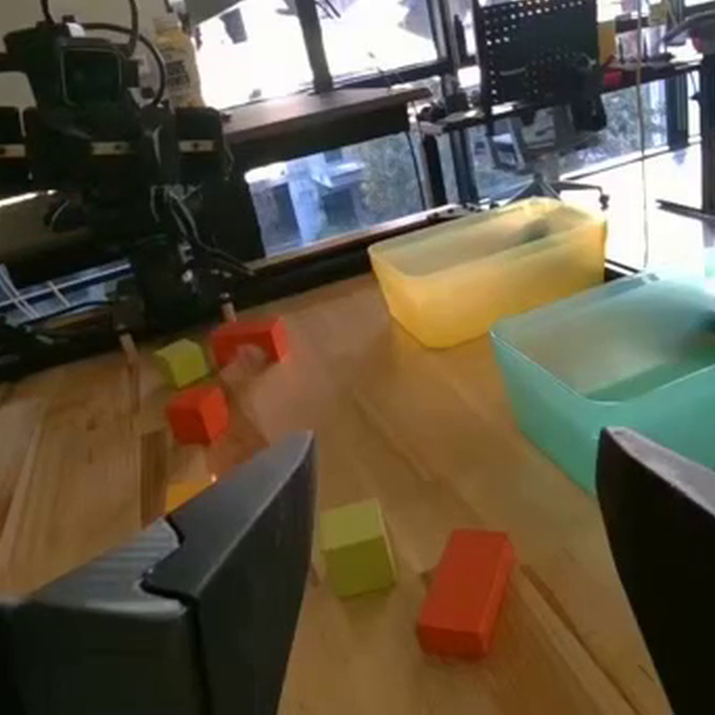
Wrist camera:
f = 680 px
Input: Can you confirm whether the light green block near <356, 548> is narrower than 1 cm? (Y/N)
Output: N
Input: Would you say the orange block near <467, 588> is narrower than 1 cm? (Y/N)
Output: N
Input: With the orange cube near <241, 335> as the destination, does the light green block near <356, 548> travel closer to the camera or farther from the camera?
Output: farther
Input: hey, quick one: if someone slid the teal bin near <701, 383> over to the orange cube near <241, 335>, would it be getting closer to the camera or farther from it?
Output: farther
